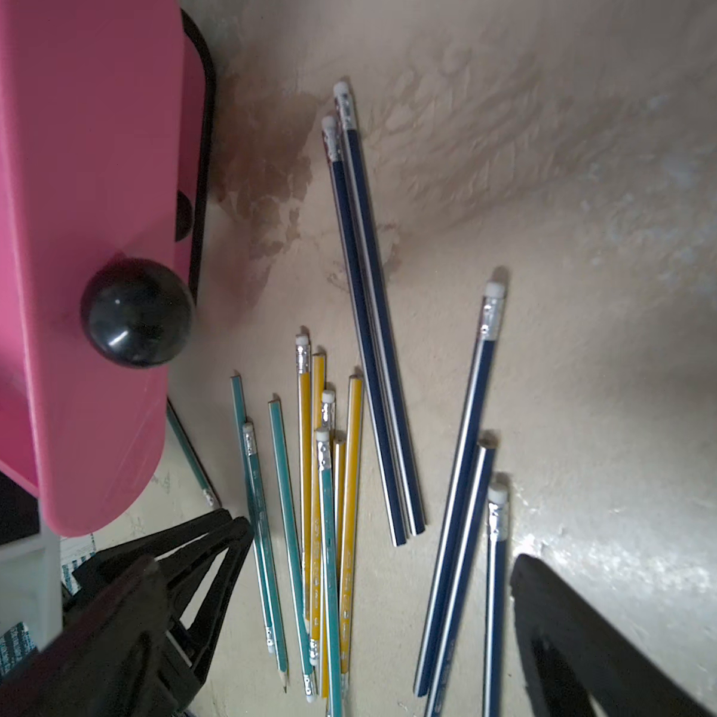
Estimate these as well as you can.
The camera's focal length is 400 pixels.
- fingertips to the black knob at (135,300), full move in tool frame pls
- 2.3 inches left / 2.0 inches up / 1.7 inches forward
- Are my fingertips within 10 inches of the pencil at (274,404)? Return a boolean.
- True
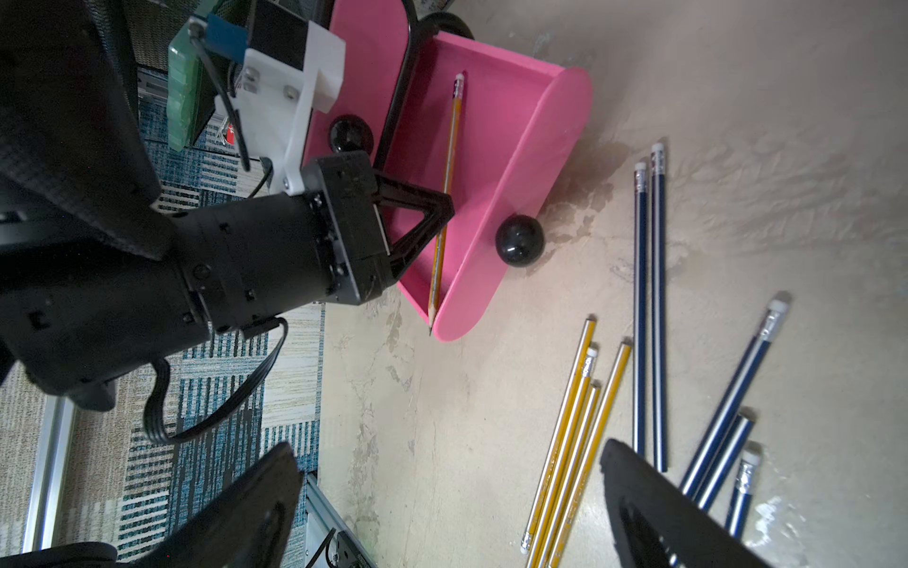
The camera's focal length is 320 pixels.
- fingertips to the yellow pencil at (458,79), full move in tool frame pls
- 0.2 inches right / 4.3 inches up / 9.5 inches forward
